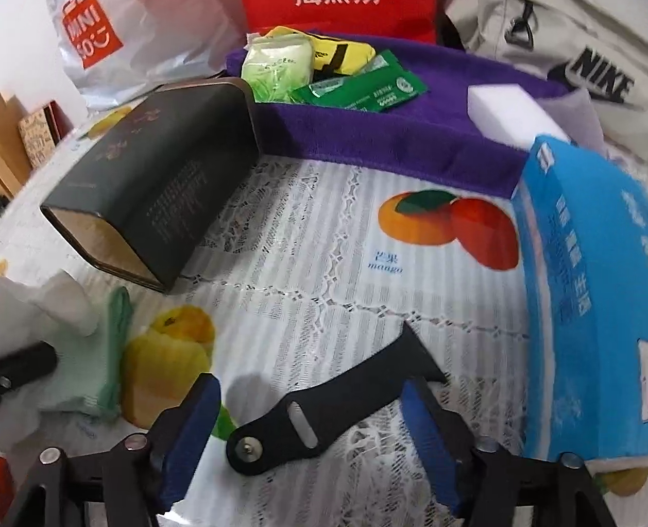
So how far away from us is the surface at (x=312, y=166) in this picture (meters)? About 0.201 meters from the camera.
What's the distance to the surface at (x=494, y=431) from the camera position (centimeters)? The depth is 10.3 centimeters.
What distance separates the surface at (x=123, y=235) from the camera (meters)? Roughly 0.110 meters.
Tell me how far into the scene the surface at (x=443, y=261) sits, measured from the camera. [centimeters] Its depth is about 15.3 centimeters.
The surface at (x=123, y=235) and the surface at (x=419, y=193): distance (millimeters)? Close to 158 millimeters.
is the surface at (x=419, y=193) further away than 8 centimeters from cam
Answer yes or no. Yes.
